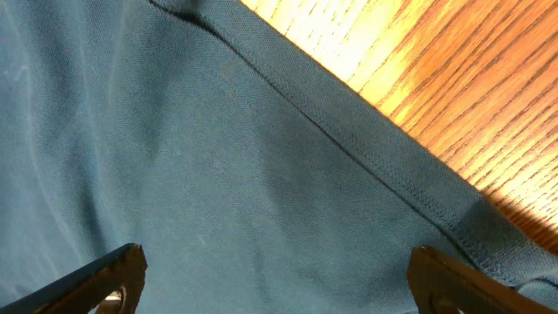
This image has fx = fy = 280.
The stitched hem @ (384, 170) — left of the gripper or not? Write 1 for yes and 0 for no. 0
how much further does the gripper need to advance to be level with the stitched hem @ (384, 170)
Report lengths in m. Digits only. 0.059
